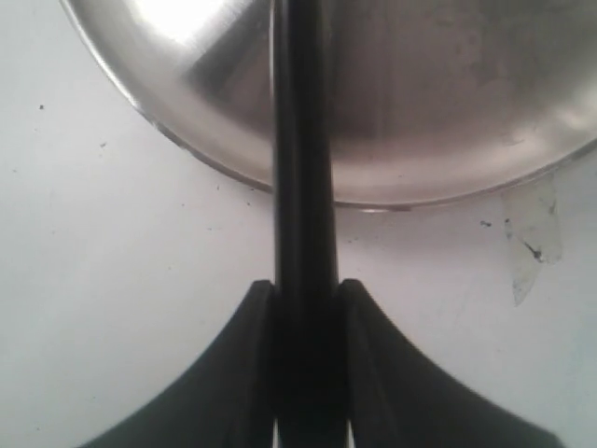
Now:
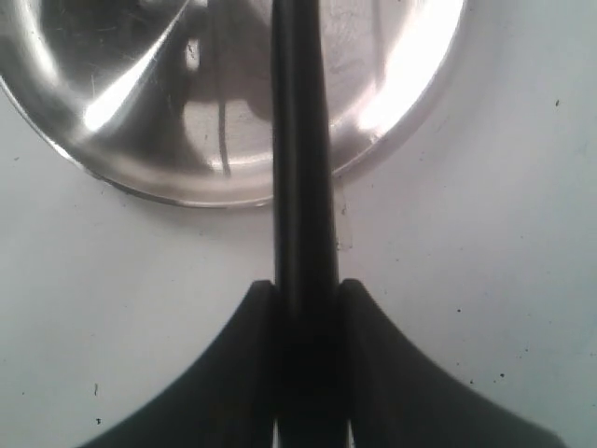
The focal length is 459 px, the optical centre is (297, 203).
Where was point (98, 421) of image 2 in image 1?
out of view
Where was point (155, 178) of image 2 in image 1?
hidden
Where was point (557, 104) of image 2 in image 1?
out of view
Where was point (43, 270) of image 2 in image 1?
[145, 286]
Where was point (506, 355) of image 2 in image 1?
out of view
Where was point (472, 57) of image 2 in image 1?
out of view
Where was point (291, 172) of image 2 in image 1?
moved
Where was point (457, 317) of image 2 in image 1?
out of view
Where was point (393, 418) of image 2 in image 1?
on the gripper
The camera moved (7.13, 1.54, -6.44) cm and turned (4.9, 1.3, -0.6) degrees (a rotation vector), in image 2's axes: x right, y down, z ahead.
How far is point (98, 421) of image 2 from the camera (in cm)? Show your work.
In image 1: out of view, so can't triangulate
Depth ≈ 26.5 cm
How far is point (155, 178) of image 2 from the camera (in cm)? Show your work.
In image 1: hidden, so can't triangulate
Depth ≈ 24.7 cm
